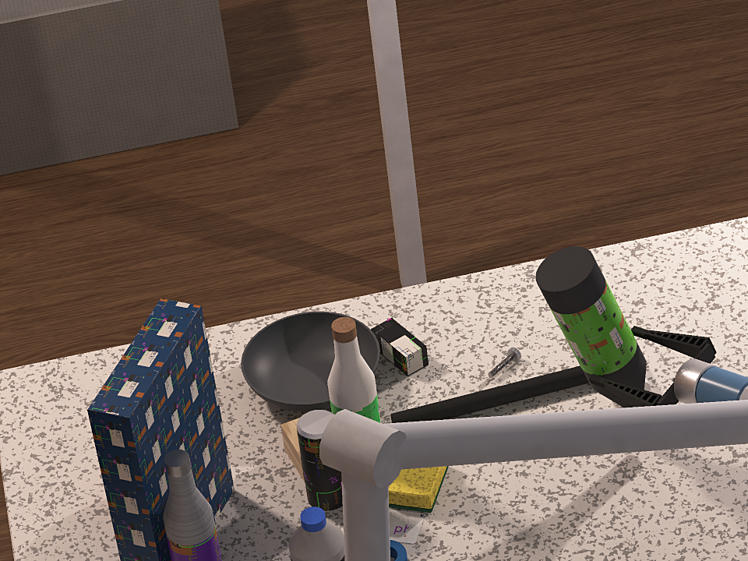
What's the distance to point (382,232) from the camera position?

roughly 5.44 m

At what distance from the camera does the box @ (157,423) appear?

roughly 3.34 m

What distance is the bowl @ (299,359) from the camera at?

roughly 3.78 m

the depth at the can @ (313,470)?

roughly 3.51 m

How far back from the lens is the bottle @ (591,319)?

roughly 3.40 m

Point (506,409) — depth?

roughly 3.67 m

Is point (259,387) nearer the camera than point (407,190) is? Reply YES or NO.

YES

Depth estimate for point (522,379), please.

roughly 3.71 m

